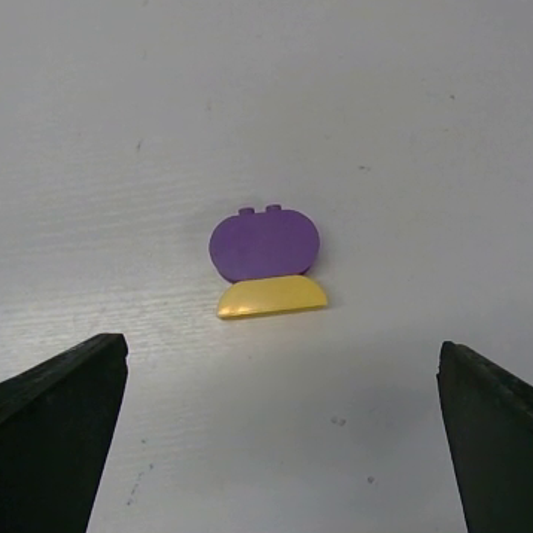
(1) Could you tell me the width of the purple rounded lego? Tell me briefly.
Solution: In reality, the purple rounded lego is 36 millimeters wide.
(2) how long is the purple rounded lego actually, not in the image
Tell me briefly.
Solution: The overall length of the purple rounded lego works out to 61 millimeters.
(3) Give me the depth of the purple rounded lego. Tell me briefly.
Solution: From the viewpoint of this photo, the purple rounded lego is 336 millimeters away.
